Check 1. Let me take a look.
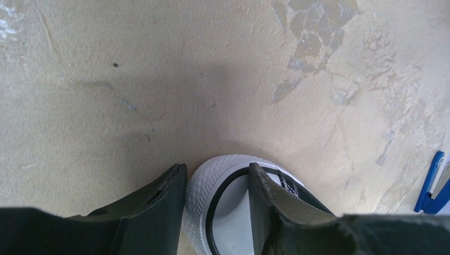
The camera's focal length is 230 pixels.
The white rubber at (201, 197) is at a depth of 137 millimetres.
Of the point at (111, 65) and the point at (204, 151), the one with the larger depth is the point at (204, 151).
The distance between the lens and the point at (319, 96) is 207 millimetres.
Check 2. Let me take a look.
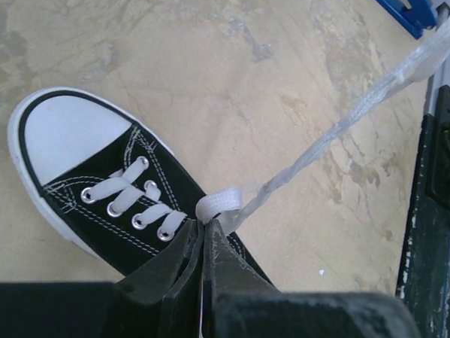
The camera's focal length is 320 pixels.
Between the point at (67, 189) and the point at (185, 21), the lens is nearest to the point at (67, 189).
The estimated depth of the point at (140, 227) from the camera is 189 millimetres.
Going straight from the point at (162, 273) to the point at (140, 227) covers 113 millimetres.
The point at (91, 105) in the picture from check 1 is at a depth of 113 millimetres.
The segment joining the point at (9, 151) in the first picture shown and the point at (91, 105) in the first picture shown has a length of 39 millimetres.
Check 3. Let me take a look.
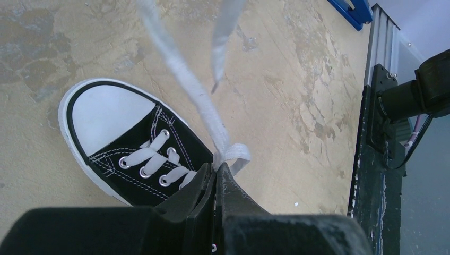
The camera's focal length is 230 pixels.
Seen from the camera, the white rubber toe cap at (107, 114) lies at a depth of 179 millimetres.
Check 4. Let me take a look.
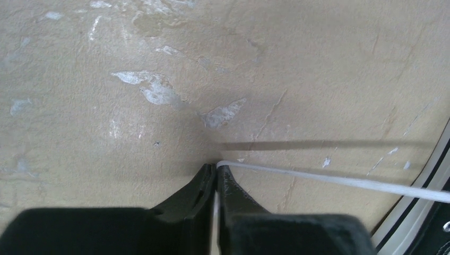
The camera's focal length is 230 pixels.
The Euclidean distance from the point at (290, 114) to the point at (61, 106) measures 134 millimetres.
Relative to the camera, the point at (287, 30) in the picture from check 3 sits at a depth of 377 millimetres.
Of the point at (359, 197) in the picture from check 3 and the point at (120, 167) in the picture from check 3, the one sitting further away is the point at (359, 197) in the picture from check 3.
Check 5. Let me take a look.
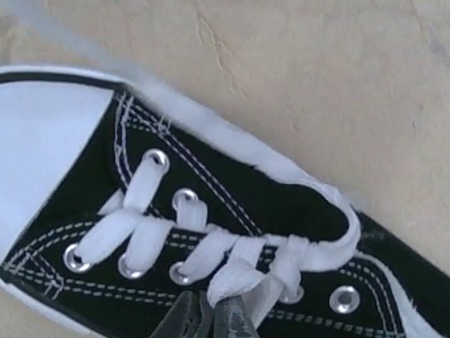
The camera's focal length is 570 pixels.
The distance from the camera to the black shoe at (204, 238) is 176 millimetres.
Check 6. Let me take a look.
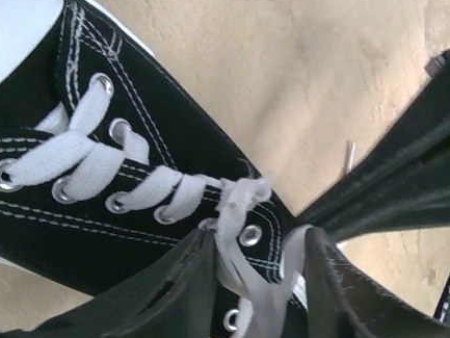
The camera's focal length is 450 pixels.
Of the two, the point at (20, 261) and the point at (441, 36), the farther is the point at (441, 36).
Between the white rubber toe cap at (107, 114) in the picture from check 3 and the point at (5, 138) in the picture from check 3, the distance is 78 millimetres.
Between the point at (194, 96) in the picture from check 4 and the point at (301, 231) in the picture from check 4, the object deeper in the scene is the point at (194, 96) in the picture from check 4.
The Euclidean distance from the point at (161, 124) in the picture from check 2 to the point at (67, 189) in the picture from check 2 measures 102 millimetres.
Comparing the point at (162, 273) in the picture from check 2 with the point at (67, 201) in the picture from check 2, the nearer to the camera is the point at (162, 273) in the picture from check 2.
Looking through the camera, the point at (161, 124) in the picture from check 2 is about 266 millimetres away.
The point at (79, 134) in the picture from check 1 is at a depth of 114 millimetres.
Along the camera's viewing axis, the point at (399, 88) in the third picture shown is 404 millimetres out.
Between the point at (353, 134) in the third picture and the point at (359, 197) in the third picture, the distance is 106 millimetres.
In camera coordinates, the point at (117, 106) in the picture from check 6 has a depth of 157 millimetres.
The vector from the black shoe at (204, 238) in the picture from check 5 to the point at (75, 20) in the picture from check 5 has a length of 116 millimetres.
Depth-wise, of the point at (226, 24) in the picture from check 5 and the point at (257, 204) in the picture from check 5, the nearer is the point at (257, 204) in the picture from check 5.
